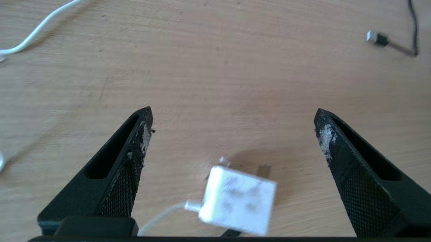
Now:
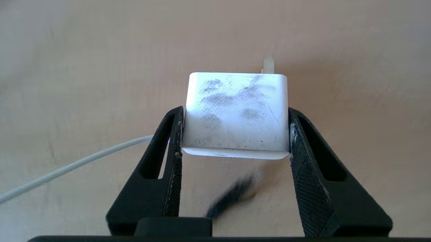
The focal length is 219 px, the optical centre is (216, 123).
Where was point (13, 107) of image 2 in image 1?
[55, 134]
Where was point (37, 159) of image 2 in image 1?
hidden
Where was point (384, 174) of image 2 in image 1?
[333, 223]
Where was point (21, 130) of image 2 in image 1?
[64, 160]
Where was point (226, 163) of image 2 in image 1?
hidden
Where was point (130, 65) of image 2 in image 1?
[172, 110]
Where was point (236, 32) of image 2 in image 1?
[262, 95]
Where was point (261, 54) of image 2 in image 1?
[277, 119]
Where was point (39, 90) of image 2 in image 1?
[83, 121]
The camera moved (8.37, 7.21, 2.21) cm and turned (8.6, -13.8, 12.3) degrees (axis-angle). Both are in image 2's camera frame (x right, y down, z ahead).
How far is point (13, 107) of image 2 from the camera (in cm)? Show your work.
In image 1: (55, 134)
Lens distortion: small
Without the rotation = (55, 134) rotated by (-8.6, 13.8, -12.3) degrees = (130, 189)
Parallax in x = 130 - 13 = 117 px
Pixels from centre = 130 - 216 = -86 px
Depth = (focal length * move right - pixels from centre * move ahead) / parallax = (219 * 8.37 - (-86) * 2.21) / 117 = (1833.03 - (-190.06)) / 117 = 2023.09 / 117 = 17.3 cm
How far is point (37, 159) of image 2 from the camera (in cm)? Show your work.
In image 1: hidden, so can't triangulate
Depth ≈ 16.1 cm
